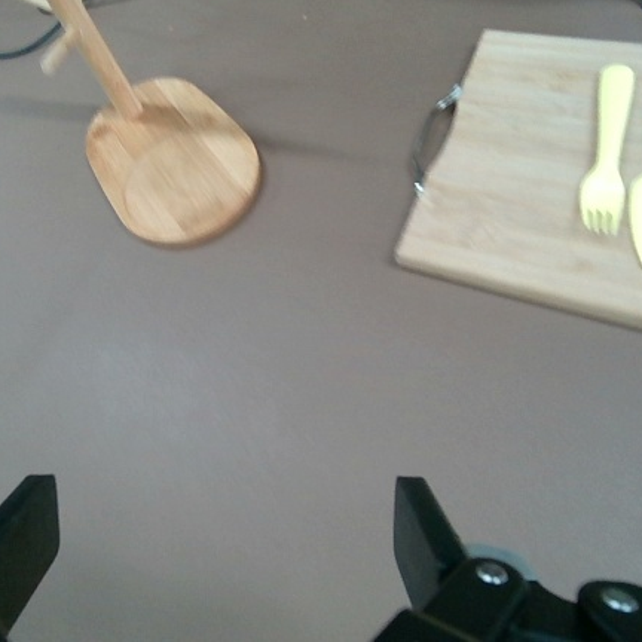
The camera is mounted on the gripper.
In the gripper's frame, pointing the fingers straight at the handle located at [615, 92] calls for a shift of 27.5 cm to the right and 18.7 cm up.
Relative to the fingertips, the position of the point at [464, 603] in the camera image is lower.
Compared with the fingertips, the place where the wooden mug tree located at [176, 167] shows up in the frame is higher.
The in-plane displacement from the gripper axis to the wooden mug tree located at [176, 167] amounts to 6.9 cm to the left and 14.4 cm up.
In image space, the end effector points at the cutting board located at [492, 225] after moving up.
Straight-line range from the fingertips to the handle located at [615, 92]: 43.6 cm.
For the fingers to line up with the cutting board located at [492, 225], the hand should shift 17.6 cm to the right.
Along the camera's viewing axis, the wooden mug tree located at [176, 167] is 52.8 cm out.
